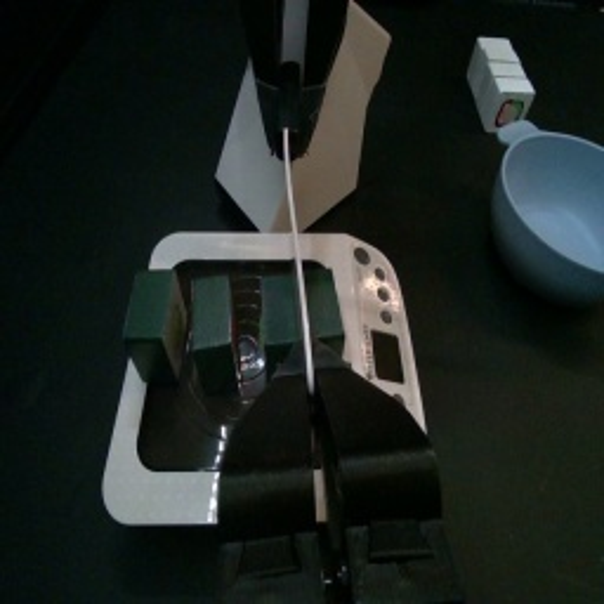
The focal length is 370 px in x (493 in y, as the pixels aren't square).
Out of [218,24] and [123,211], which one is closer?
[123,211]

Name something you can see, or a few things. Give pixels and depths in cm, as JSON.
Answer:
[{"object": "sushi roll", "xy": [211, 319], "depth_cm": 18.4}, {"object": "white scale", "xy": [378, 355], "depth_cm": 21.7}]

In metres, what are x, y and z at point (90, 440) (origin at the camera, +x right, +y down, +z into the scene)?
(-0.125, 0.060, 0.216)

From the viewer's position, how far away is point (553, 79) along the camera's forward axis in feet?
1.399

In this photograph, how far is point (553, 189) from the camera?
0.312 meters

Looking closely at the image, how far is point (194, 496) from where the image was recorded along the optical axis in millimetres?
176

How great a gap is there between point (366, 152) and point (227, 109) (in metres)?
0.145

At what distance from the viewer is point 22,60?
398mm

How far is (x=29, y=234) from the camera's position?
0.949ft

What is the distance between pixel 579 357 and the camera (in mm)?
257

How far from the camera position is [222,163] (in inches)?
11.13

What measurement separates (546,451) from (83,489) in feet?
0.893

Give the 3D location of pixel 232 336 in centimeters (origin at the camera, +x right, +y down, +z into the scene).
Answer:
(-3.5, 1.2, 18.2)

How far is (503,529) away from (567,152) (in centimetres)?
23.4

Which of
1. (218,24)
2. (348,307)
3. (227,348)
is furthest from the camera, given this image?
(218,24)

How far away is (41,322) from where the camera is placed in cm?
25.3

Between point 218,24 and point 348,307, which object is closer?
point 348,307

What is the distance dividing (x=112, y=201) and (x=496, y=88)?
36.5 cm
